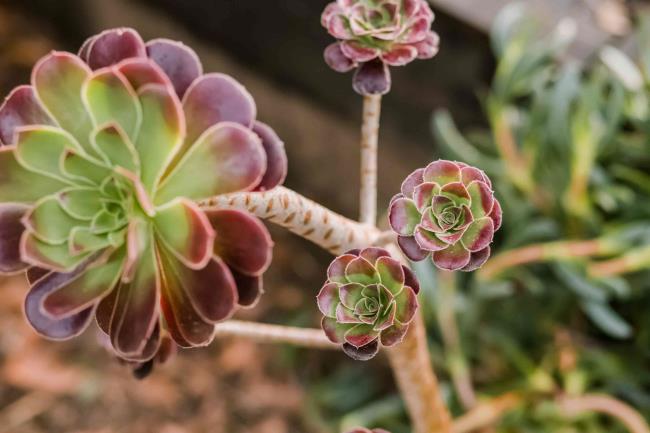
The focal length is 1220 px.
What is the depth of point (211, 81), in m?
0.517
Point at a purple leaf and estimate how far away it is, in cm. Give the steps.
Position in the image: (271, 157)
Edges: (267, 125), (274, 187)
Span in the image = sqrt((274 - 267)^2 + (187 - 125)^2) = 62 px
Actual span: about 2.6 cm
Distance from the camera = focal length * actual span / span in the image = 1220 * 2.6 / 62 = 51.2 cm
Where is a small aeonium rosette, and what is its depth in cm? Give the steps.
Position in the image: (367, 301)
Edges: (353, 358), (380, 248)
Span in the image = sqrt((380 - 353)^2 + (358 - 248)^2) = 113 px
Actual span: about 4.9 cm
Distance from the camera = focal length * actual span / span in the image = 1220 * 4.9 / 113 = 52.9 cm
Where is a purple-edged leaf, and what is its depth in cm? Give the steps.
Position in the image: (137, 306)
Edges: (124, 354), (152, 240)
Span in the image = sqrt((152 - 124)^2 + (354 - 240)^2) = 117 px
Actual span: about 5.0 cm
Distance from the camera = focal length * actual span / span in the image = 1220 * 5.0 / 117 = 52.1 cm
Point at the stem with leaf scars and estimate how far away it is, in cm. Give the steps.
Position in the image: (300, 217)
Edges: (202, 201), (374, 241)
Span in the image = sqrt((374 - 202)^2 + (241 - 201)^2) = 177 px
Actual span: about 8.4 cm
Distance from the camera = focal length * actual span / span in the image = 1220 * 8.4 / 177 = 57.9 cm
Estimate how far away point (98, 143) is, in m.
0.508
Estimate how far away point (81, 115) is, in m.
0.523
